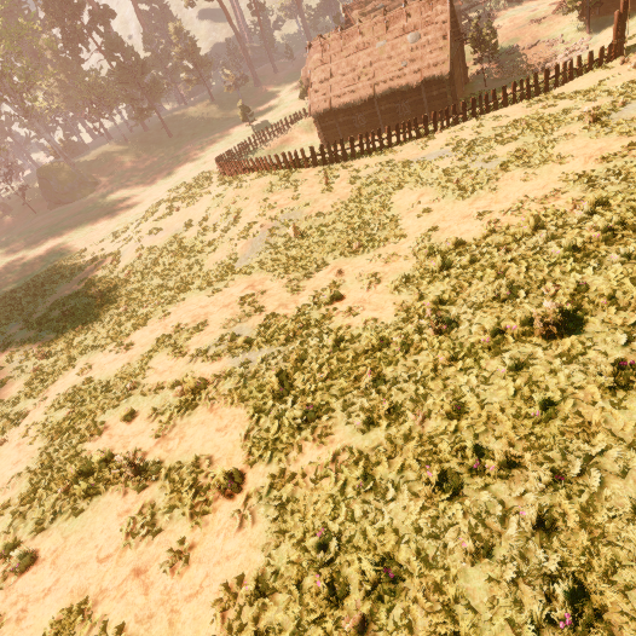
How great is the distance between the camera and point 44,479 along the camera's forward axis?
12.1 meters

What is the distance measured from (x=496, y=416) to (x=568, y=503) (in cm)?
188

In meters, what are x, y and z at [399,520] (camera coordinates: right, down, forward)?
(1.33, 3.27, 6.26)

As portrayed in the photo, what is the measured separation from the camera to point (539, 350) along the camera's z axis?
788 centimetres

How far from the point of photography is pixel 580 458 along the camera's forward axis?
5589 mm

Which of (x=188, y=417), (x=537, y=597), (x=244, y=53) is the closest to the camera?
(x=537, y=597)

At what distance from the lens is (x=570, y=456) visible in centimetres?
565

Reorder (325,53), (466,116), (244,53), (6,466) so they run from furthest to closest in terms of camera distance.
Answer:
(244,53)
(325,53)
(466,116)
(6,466)

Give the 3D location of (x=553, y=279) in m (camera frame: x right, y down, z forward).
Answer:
(6.13, -0.99, 9.83)

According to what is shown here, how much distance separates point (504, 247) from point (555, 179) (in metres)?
5.24

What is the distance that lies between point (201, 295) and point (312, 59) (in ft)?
89.9

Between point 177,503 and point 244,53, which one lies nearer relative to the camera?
point 177,503

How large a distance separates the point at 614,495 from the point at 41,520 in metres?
13.2

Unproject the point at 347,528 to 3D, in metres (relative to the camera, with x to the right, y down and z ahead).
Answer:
(0.52, 3.61, 6.65)

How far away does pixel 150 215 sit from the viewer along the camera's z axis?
2955 centimetres

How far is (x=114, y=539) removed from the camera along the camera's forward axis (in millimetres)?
9333

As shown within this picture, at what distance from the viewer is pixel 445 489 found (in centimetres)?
603

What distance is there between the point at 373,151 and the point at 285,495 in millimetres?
22516

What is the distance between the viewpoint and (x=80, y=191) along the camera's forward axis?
5425 cm

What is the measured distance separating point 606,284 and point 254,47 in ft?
284

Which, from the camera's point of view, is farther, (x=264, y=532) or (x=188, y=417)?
(x=188, y=417)

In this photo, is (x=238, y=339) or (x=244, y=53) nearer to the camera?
(x=238, y=339)

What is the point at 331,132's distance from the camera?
35630mm
